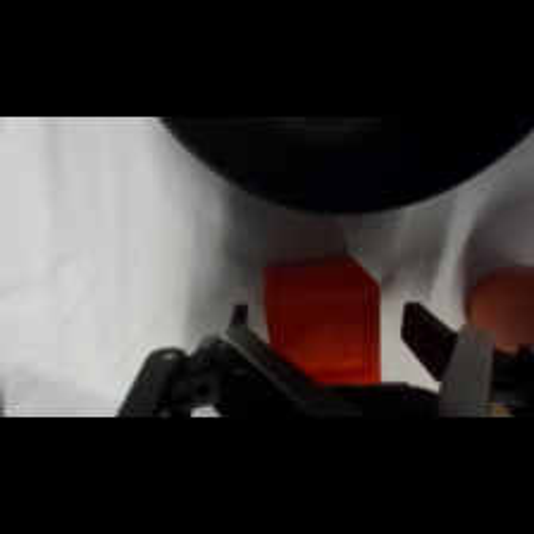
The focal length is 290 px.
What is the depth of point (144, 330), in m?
0.200
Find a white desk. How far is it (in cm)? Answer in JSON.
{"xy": [108, 251], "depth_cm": 18.3}
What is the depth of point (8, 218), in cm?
17.6
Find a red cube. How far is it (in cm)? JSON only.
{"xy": [320, 318], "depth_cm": 14.3}
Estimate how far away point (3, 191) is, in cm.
17.2
